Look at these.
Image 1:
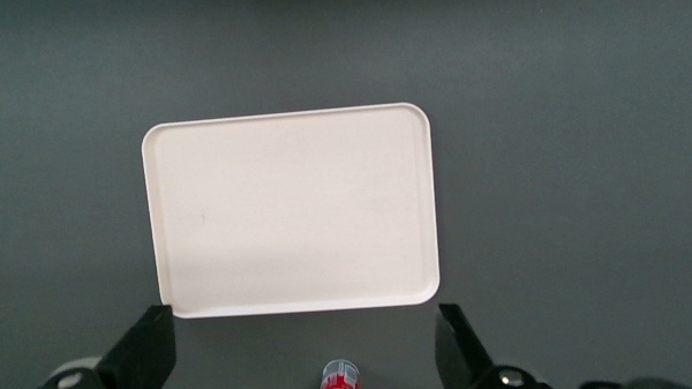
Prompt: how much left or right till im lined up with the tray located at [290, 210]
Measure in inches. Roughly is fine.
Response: 2 inches to the left

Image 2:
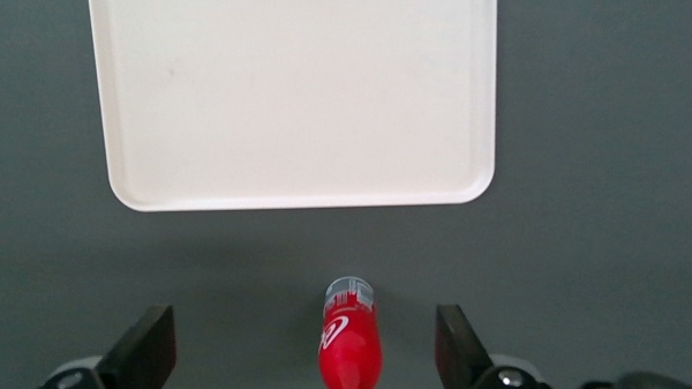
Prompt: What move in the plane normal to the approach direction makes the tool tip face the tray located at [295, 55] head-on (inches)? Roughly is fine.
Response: 1 inch to the left and 5 inches up

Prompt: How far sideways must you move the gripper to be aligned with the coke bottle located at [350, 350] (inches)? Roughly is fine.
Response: 1 inch to the right

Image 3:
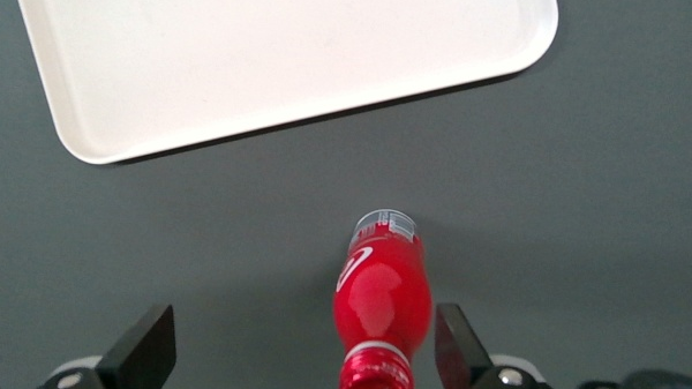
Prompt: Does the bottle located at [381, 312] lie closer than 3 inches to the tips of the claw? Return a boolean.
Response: true

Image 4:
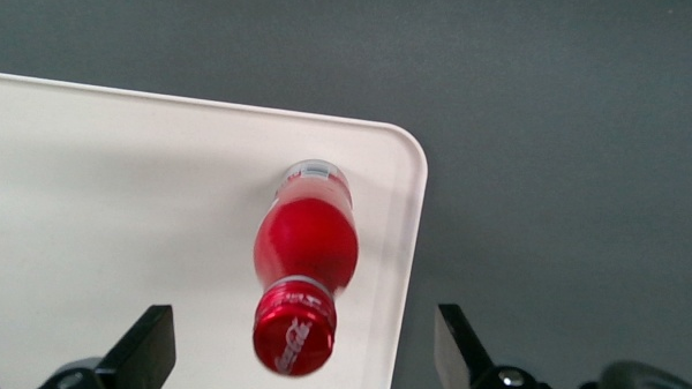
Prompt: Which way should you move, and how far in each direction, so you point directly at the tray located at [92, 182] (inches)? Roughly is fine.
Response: 6 inches to the left and 1 inch up

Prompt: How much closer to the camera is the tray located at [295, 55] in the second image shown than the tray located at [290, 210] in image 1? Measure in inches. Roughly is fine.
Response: 7 inches

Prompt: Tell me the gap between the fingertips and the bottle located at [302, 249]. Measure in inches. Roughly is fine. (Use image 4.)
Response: 1 inch

